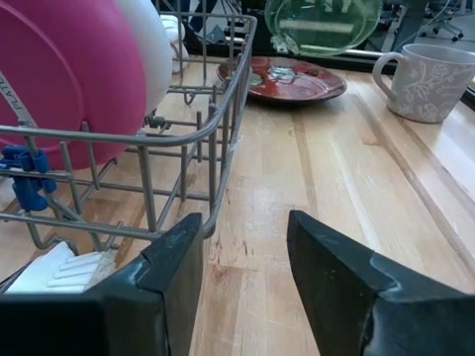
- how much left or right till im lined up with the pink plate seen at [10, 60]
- Roughly 13.9 cm to the left for the pink plate seen at [10, 60].
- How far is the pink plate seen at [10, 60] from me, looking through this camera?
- It's 20.1 cm away.
